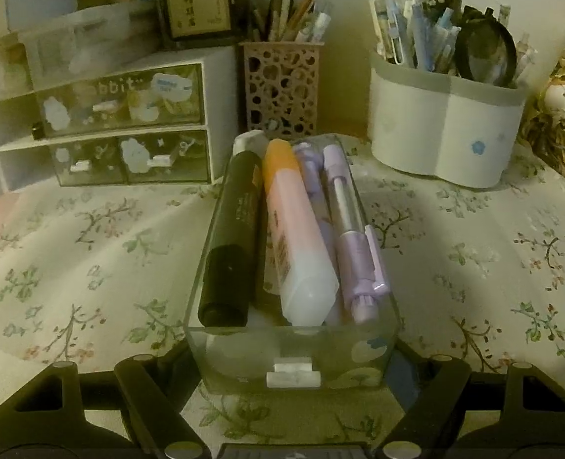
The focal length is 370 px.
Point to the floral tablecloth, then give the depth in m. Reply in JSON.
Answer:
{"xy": [518, 279], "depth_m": 0.189}

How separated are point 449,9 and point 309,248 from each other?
9.09 inches

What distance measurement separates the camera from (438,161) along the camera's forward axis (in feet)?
0.900

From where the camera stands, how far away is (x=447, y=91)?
0.241m

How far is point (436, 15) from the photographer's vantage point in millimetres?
231

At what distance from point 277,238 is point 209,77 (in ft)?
0.517

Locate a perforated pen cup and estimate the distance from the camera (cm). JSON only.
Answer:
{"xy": [283, 87], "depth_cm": 32.4}

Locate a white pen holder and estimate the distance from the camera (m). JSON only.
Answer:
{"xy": [442, 140], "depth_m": 0.264}

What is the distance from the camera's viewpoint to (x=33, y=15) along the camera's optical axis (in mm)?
186

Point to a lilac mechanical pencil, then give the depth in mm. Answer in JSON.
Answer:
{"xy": [353, 233], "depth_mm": 145}

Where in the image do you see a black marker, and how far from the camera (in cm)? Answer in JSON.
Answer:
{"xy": [231, 239], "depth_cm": 14.2}

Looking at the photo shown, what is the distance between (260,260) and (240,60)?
24.1 centimetres

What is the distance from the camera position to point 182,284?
18.7 centimetres

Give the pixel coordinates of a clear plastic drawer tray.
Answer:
(290, 362)

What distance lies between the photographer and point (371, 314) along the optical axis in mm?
115

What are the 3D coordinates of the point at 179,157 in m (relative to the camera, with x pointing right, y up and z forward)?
(-0.076, 0.054, 0.264)

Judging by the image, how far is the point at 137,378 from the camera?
0.084 metres

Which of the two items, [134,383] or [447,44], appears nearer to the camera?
[134,383]

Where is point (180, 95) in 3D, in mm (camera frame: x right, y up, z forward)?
(-70, 93, 237)

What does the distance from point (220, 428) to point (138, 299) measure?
0.082m

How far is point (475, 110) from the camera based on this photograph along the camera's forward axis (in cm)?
23.5

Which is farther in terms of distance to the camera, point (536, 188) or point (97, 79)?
point (536, 188)
